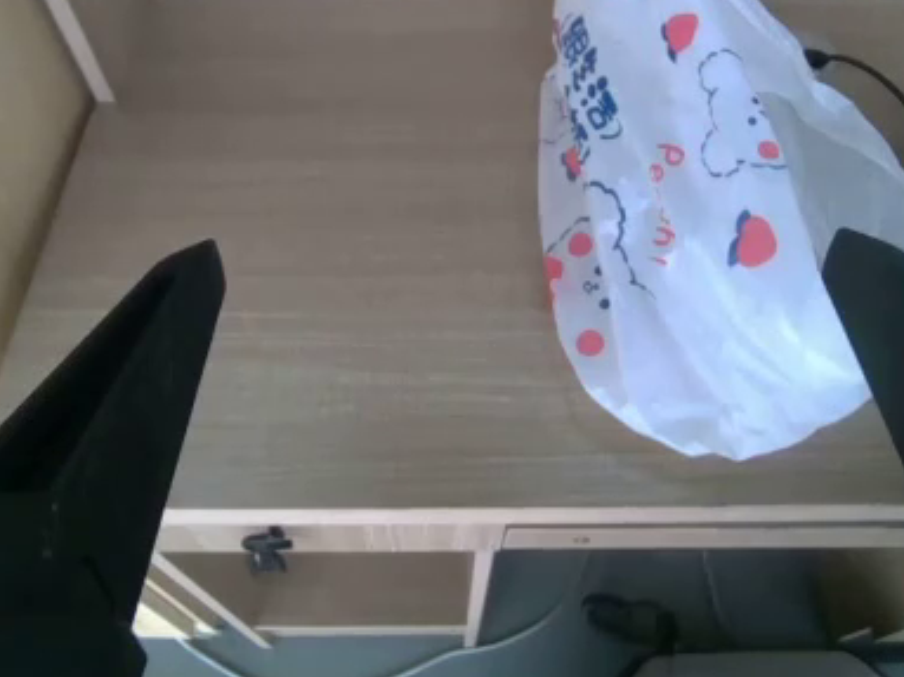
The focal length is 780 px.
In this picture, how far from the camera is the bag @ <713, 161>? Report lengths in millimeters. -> 409
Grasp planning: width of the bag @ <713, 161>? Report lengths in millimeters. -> 288
